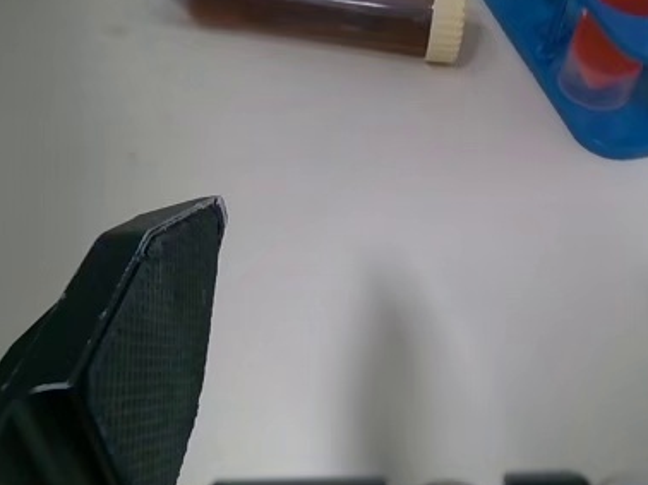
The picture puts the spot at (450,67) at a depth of 242 millimeters.
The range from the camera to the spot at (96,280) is 72 millimeters.
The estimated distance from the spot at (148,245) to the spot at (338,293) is 106 millimeters.
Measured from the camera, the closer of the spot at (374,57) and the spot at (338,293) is the spot at (338,293).
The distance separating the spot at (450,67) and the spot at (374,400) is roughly 134 millimeters.
